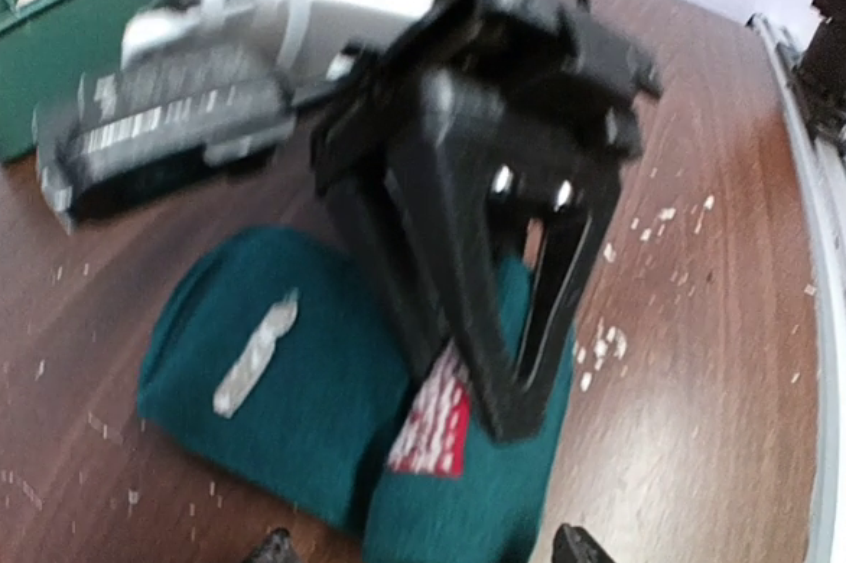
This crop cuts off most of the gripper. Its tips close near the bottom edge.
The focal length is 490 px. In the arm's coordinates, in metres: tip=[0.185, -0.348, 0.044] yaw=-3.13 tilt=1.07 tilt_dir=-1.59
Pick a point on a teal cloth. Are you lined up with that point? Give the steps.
Teal cloth: at (311, 435)
Going straight down, the gripper lands at: (426, 551)
Gap right in the image ≈ -0.032 m
Gap up in the image ≈ 0.035 m
Image right, in the arm's axes = (cos(yaw), sin(yaw)) = (cos(-3.13), sin(-3.13)) = (-1.000, -0.012)
Image up, in the arm's axes = (-sin(yaw), cos(yaw)) = (0.012, -1.000)
Move = gap right × image right + gap up × image up = -0.032 × (-1.000, -0.012) + 0.035 × (0.012, -1.000) = (0.032, -0.035) m
New position = tip + move = (0.185, -0.348) + (0.032, -0.035) = (0.217, -0.383) m
Distance to move = √(0.032² + (-0.035)²) = 0.047 m
Lined up (within 0.02 m)? 0.047 ≥ 0.02, so no
